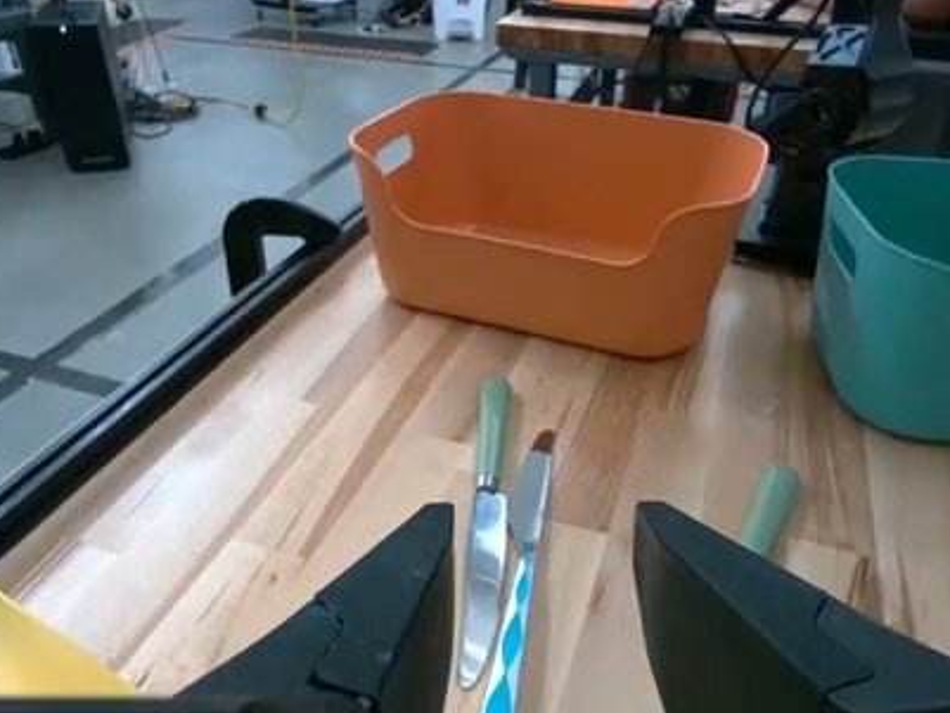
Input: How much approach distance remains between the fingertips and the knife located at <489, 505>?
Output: 10.7 inches
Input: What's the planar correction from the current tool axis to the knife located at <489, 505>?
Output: left by 0.3 inches; down by 5.3 inches
